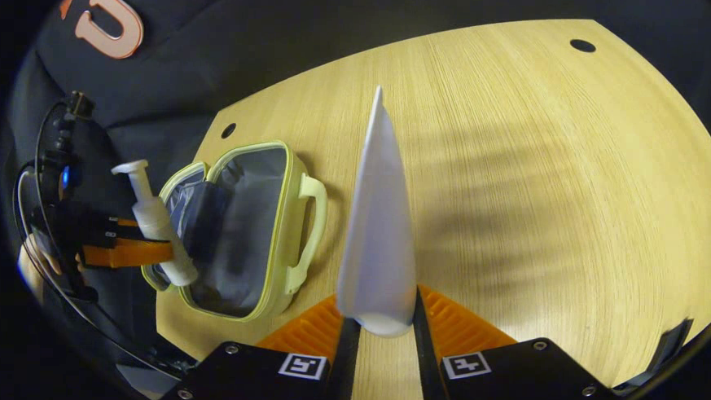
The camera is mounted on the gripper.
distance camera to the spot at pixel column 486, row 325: 9.1 cm
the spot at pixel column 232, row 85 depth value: 62.5 cm
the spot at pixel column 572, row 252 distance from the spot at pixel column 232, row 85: 84.9 cm
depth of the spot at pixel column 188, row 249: 40.5 cm
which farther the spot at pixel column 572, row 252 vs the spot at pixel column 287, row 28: the spot at pixel column 287, row 28
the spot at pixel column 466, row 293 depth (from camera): 25.6 cm
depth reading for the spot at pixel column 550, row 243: 23.2 cm
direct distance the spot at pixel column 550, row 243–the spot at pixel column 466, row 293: 11.5 cm
